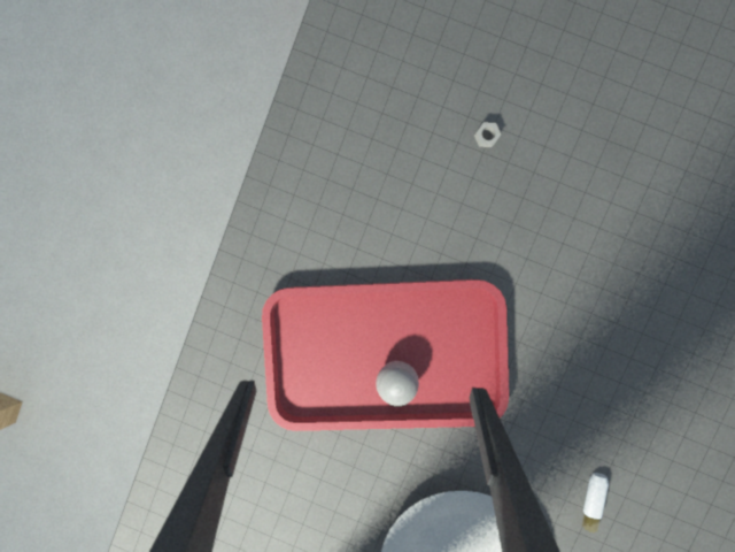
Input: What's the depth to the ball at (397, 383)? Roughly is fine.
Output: 36 cm.
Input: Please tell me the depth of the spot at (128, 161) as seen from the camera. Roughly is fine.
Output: 118 cm.
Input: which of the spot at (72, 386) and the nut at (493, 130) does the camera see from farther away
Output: The spot at (72, 386).
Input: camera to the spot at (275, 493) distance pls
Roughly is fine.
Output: 41 cm.
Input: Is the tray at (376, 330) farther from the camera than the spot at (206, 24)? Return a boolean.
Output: False
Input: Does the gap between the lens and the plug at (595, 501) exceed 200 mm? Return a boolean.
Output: True
